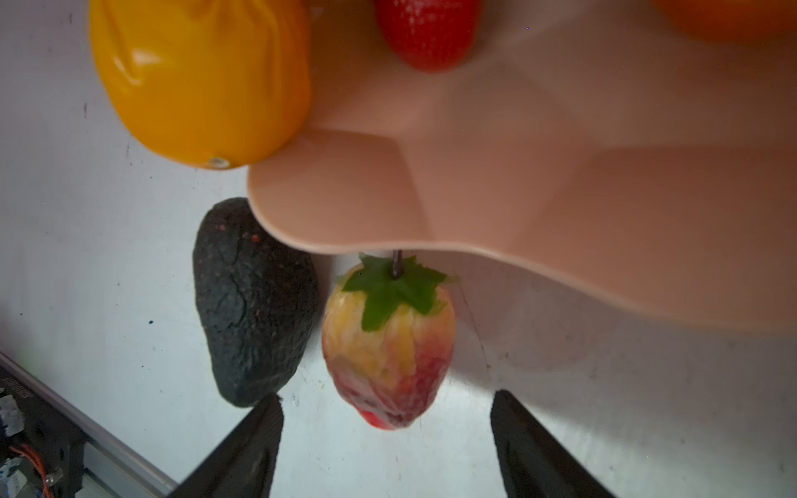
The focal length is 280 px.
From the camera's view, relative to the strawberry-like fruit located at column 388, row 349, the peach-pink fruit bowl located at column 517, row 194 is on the right.
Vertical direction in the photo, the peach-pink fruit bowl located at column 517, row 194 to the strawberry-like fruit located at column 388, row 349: down.
